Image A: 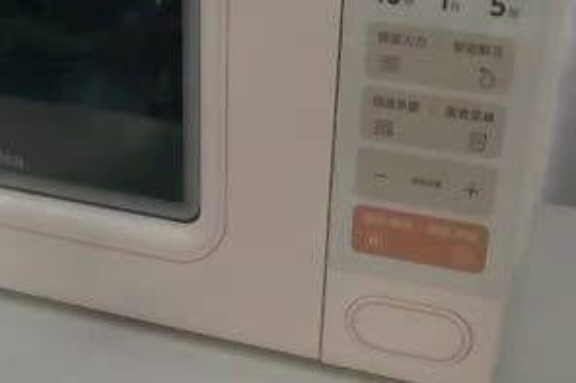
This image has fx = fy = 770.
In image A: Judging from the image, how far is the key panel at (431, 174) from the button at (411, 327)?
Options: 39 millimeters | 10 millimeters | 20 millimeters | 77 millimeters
77 millimeters
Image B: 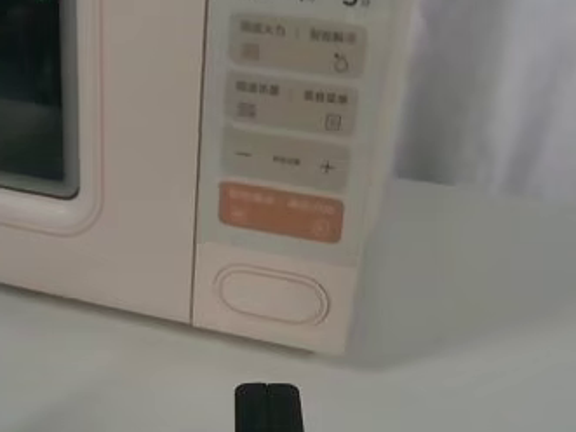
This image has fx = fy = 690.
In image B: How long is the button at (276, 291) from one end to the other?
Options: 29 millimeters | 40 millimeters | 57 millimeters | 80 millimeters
57 millimeters
